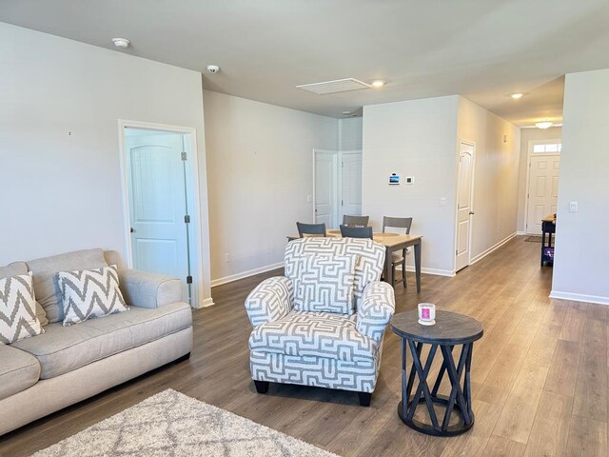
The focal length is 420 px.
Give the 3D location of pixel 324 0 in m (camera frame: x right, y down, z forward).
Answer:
(0.13, -1.48, 2.71)

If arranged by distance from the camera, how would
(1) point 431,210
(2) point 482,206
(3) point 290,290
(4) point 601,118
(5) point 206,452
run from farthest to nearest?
1. (2) point 482,206
2. (1) point 431,210
3. (4) point 601,118
4. (3) point 290,290
5. (5) point 206,452

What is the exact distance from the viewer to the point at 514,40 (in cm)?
351

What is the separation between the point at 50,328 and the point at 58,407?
59 centimetres

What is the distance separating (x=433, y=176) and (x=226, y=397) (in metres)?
4.58

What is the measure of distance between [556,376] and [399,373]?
1.14m

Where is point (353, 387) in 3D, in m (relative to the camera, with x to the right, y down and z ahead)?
(0.31, 1.01, 2.64)

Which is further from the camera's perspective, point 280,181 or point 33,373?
point 280,181

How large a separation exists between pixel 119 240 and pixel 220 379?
1.69 meters

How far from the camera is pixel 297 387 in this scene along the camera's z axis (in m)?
2.94

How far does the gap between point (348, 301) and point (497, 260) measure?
523 centimetres

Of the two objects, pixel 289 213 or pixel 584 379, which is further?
pixel 289 213

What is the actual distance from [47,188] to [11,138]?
17.0 inches

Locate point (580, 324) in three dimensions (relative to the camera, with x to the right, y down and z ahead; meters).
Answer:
(2.75, 0.95, 4.16)

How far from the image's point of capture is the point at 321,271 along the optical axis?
3246 millimetres

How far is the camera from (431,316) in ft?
7.99

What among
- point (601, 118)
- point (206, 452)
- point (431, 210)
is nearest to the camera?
point (206, 452)

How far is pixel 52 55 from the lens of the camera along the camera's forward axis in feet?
11.0

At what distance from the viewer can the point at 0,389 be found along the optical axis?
2.24m

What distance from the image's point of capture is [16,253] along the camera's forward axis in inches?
126

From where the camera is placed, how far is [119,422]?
2.50 m

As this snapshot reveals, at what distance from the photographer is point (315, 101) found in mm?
6211

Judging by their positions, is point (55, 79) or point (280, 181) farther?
point (280, 181)
